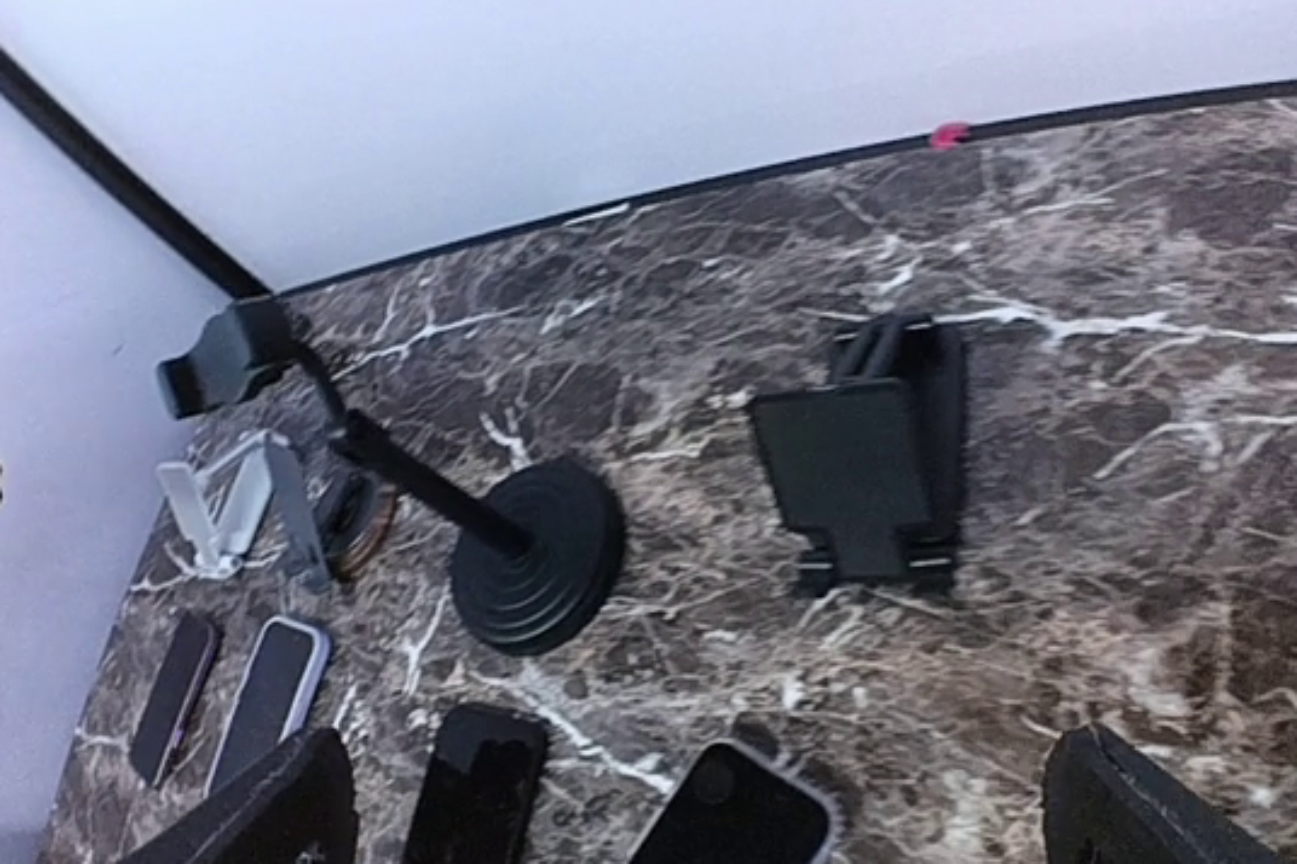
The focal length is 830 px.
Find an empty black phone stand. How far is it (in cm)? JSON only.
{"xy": [865, 463], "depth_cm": 31.7}
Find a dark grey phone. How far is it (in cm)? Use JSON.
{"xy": [719, 848], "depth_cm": 29.8}
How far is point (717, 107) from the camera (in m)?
0.539
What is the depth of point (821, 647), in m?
0.343
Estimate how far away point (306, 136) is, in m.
0.653
